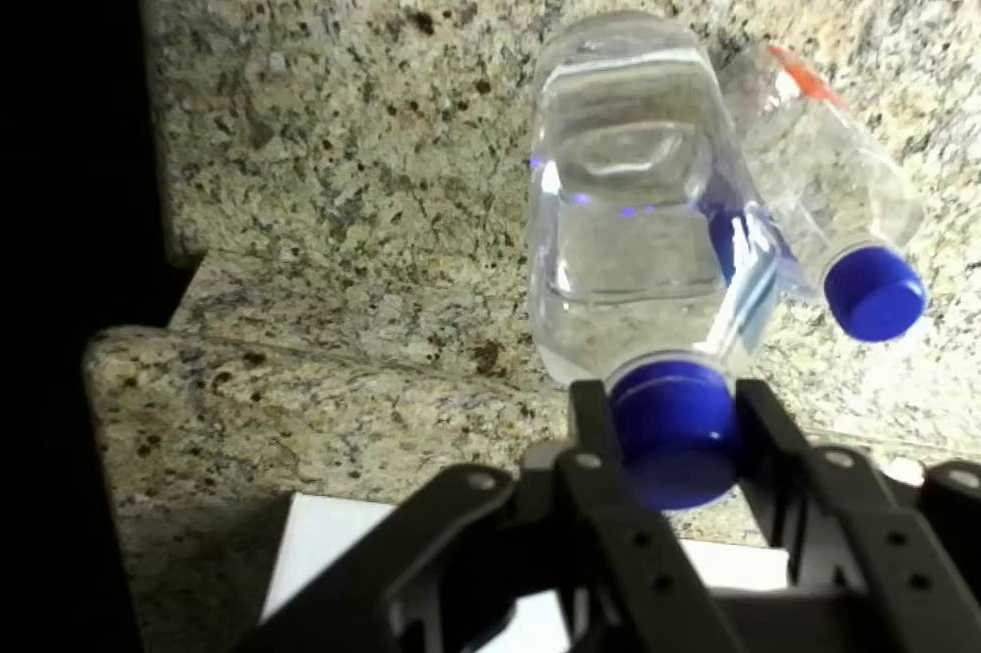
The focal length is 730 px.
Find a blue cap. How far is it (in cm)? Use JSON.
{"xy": [877, 295], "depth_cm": 25.1}
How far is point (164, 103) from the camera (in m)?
0.375
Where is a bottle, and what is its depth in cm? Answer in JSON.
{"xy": [837, 190], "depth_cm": 28.2}
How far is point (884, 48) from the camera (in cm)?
37.3
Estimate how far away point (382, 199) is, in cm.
41.7
